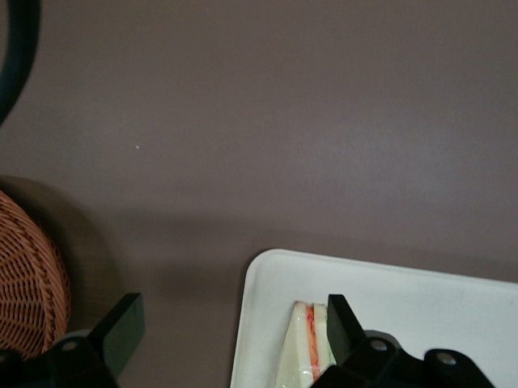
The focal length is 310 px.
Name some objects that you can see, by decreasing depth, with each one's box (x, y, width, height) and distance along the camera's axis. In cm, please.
1. brown wicker basket: [0, 191, 70, 168]; 33.6 cm
2. white tray: [231, 250, 287, 138]; 33.6 cm
3. wrapped sandwich: [275, 302, 60, 86]; 30.6 cm

